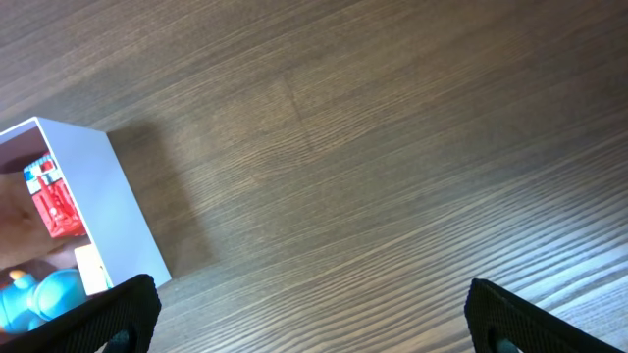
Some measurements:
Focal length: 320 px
What's the depth to the red toy fire truck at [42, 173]?
A) 0.57 m
B) 0.30 m
B)
how far left or right do the fingers have to go to be in line with the red toy fire truck
A) right: 0.26 m
B) left: 0.26 m
B)
